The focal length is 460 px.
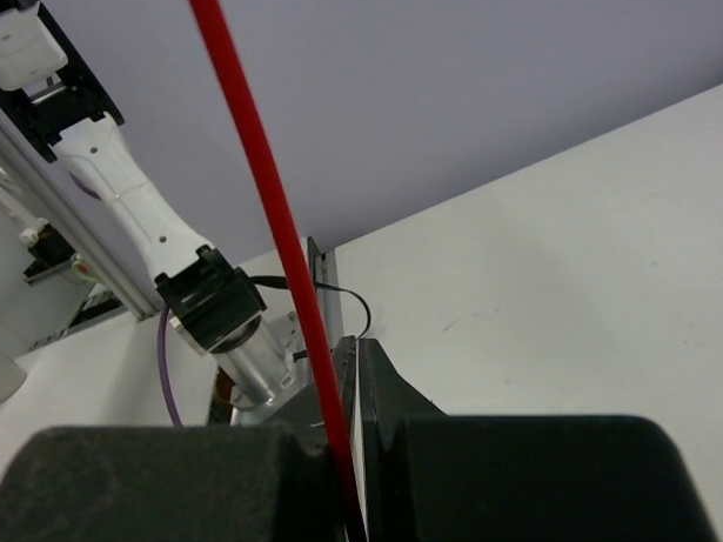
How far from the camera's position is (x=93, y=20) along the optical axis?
0.572 meters

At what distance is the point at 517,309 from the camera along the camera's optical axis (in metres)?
0.465

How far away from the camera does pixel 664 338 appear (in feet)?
1.227

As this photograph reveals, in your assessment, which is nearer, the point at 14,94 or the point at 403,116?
the point at 14,94

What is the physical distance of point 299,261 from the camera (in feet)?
0.223

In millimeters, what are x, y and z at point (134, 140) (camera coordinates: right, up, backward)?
(-321, 185, -653)

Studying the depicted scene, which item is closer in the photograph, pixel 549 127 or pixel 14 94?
pixel 14 94

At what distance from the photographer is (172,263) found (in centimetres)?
42.3

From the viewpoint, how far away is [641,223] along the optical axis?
1.610 feet

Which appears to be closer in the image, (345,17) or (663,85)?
(345,17)

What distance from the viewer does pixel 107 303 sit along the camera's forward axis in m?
1.028

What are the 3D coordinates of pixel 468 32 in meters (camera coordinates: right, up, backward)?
(0.144, 0.321, -0.621)

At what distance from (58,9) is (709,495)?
74.1 centimetres

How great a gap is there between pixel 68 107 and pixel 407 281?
407 mm

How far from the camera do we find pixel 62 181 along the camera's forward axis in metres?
0.654

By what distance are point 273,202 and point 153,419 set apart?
0.579 m

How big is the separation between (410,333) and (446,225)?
0.665ft

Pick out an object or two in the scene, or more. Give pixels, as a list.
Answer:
- cable [269, 203]
